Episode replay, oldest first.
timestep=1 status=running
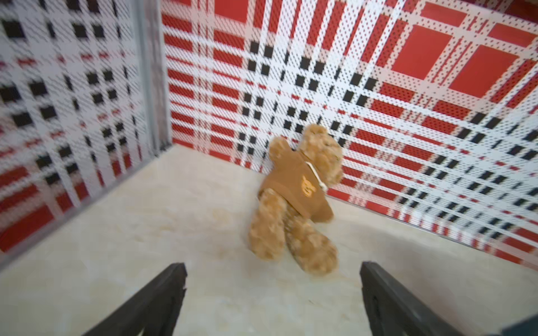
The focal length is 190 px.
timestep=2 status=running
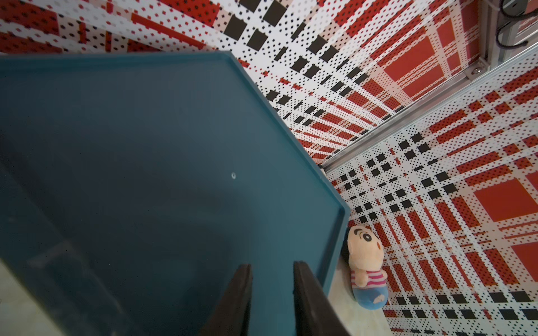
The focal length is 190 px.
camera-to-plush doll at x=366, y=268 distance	44 centimeters.
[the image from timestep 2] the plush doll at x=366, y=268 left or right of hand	Right.
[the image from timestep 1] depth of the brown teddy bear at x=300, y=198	36 centimeters.
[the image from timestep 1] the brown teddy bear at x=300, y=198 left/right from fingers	6 centimeters right.
